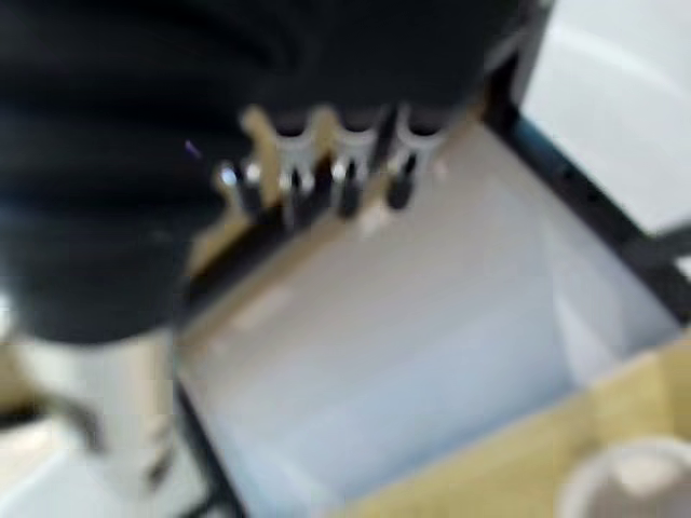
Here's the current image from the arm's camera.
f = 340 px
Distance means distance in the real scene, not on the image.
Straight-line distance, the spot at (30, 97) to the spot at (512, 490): 42.6 cm.
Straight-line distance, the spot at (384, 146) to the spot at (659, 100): 28.0 cm.
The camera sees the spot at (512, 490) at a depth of 32.9 cm.
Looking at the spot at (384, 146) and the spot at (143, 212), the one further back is the spot at (384, 146).
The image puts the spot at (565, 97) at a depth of 33.2 cm.
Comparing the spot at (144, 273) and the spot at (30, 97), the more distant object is the spot at (144, 273).
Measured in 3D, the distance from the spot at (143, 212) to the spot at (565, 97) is 41.0 cm.
